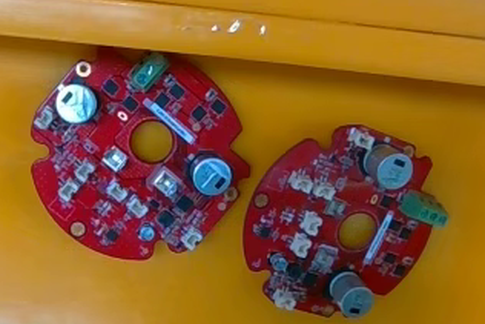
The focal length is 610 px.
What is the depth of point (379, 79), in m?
0.265
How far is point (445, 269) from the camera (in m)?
0.291
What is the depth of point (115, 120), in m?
0.260
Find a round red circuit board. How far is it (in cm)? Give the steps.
Pixel: (92, 180)
Edges: (70, 235), (202, 73)
Span in pixels = √((202 - 70)² + (235 - 73)²) = 209 px
True span ≈ 9.1 cm
Depth = focal length · true span / span in pixels = 610 · 9.1 / 209 = 26.6 cm
